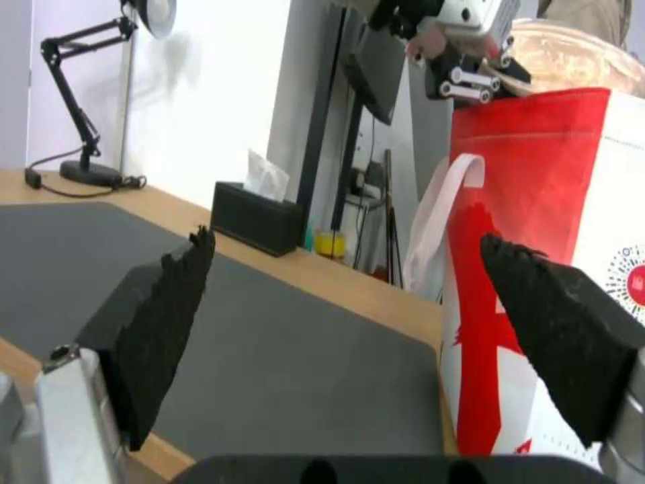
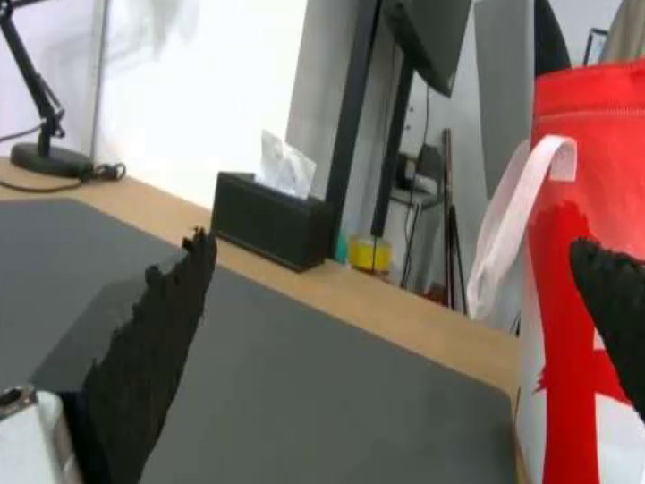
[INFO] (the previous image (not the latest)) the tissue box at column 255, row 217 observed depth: 876 mm
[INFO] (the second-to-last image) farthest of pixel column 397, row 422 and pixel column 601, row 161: Pixel column 397, row 422
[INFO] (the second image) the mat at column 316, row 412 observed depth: 446 mm
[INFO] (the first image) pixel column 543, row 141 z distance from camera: 248 mm
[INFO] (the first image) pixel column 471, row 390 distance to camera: 309 mm
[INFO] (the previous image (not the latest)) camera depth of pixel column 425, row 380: 507 mm
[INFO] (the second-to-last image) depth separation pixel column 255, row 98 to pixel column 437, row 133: 809 mm
